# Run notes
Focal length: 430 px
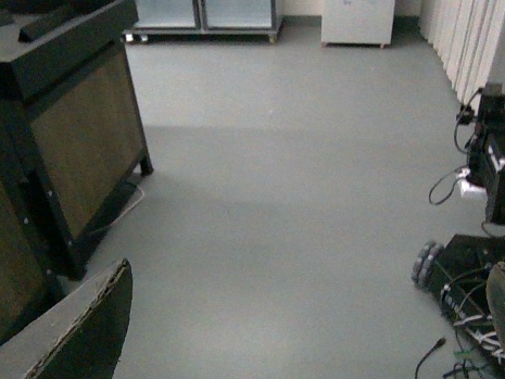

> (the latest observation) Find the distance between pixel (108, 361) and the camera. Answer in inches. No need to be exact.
4 inches
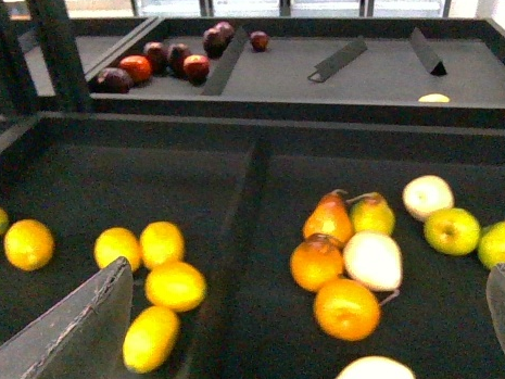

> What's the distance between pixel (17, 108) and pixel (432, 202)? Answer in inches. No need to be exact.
36 inches
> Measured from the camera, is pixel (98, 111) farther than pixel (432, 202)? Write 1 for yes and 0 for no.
1
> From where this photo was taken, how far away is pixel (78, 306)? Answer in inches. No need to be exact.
3 inches
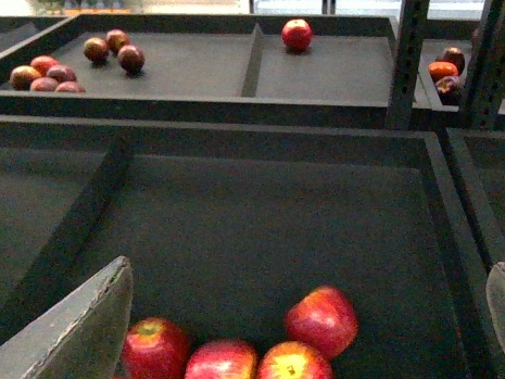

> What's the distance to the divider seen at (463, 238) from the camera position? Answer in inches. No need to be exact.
23 inches
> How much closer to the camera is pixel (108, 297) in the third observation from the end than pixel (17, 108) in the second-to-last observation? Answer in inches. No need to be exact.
37 inches
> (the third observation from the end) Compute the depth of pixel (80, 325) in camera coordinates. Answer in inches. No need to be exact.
3 inches
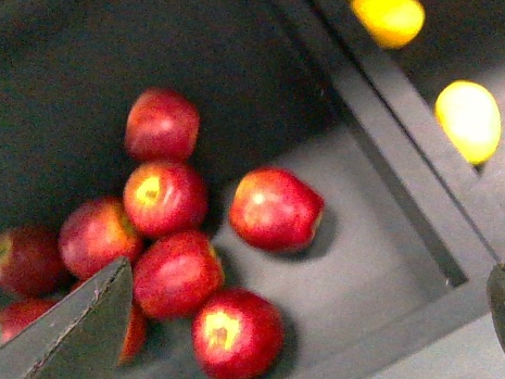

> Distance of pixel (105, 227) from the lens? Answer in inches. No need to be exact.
16 inches
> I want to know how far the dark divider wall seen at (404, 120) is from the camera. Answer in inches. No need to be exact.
14 inches
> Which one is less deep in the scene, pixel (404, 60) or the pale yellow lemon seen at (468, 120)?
the pale yellow lemon seen at (468, 120)
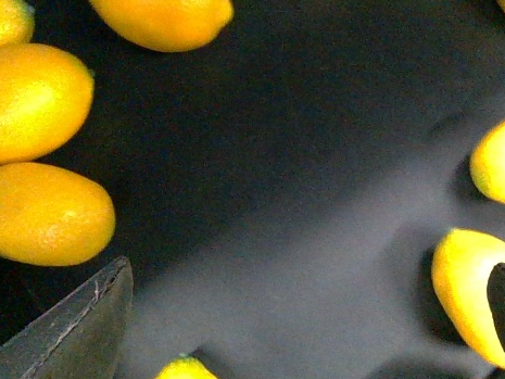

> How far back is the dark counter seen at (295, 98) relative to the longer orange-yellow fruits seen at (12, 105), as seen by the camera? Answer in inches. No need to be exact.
3 inches
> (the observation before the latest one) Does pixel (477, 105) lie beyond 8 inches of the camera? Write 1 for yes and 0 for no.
1
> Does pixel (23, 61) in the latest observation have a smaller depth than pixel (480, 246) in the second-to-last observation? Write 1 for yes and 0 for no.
1
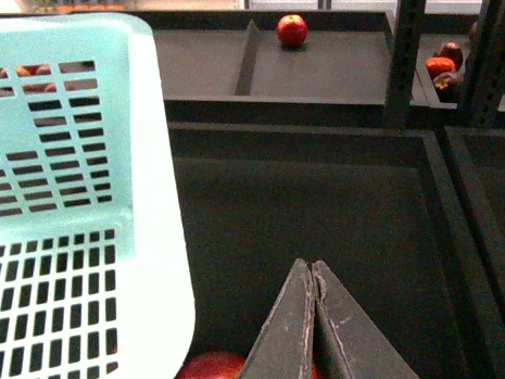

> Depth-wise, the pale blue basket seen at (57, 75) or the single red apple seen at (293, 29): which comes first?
the pale blue basket
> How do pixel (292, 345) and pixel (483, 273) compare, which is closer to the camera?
pixel (292, 345)
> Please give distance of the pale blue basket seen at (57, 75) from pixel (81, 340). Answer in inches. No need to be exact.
8 inches
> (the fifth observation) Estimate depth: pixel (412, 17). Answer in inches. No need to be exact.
12 inches
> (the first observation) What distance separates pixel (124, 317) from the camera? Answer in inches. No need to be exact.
4 inches
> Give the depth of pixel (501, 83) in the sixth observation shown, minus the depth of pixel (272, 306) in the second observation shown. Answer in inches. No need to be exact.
5 inches
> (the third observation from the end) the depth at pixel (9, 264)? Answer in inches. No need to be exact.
16 inches
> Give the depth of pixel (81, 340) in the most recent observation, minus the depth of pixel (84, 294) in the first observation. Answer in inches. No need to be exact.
10 inches
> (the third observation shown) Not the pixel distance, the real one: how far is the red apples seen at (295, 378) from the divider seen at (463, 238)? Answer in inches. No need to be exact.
13 inches
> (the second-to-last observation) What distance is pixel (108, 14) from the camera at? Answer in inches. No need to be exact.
10 inches
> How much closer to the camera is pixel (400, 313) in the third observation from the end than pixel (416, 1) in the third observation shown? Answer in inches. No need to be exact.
14 inches
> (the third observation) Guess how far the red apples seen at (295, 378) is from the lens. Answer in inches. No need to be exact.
17 inches
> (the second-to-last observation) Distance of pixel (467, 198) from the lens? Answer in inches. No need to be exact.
11 inches
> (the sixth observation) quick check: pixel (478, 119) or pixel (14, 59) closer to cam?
pixel (14, 59)
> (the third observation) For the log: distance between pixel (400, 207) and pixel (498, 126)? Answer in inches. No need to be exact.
12 inches
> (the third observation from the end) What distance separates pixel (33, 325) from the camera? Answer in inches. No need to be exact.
3 inches
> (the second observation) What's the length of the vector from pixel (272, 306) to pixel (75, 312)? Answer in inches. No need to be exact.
22 inches
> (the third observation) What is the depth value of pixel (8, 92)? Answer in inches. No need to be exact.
41 inches
